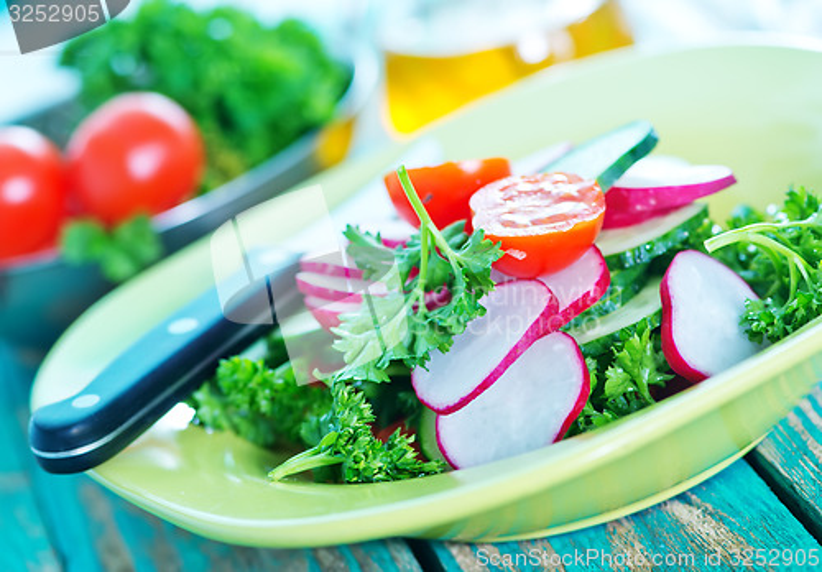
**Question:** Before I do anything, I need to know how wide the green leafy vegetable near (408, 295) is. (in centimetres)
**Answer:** Approximately 3.9 centimeters

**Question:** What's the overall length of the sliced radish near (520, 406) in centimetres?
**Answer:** Approximately 3.4 centimeters

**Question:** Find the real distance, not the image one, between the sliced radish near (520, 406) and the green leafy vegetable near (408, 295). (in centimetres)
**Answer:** Approximately 3.2 centimeters

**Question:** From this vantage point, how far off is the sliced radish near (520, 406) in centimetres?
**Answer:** Approximately 27.6 centimeters

